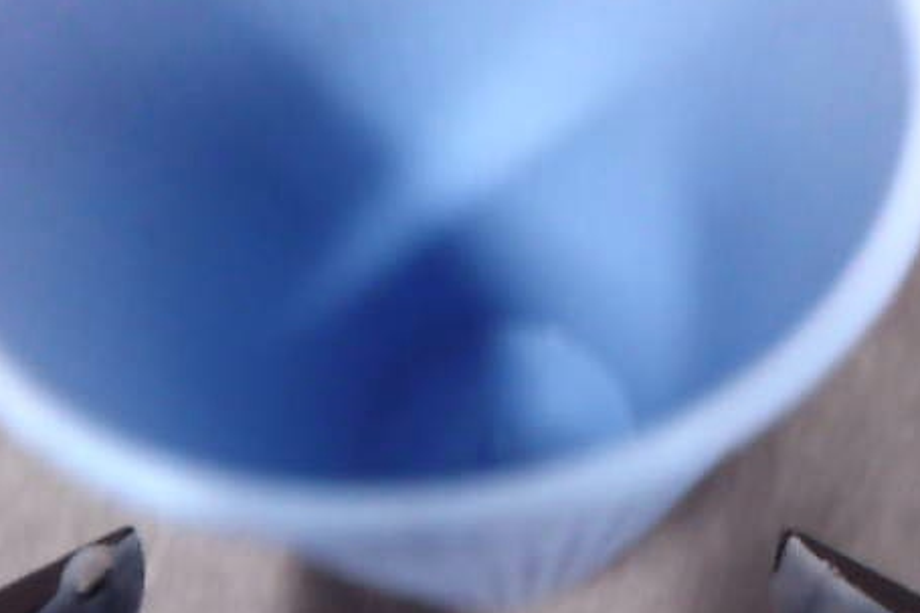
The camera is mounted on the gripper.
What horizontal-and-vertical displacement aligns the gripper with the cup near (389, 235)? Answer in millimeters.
left 11 mm; up 41 mm
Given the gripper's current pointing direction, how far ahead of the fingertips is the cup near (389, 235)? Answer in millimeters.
28 mm
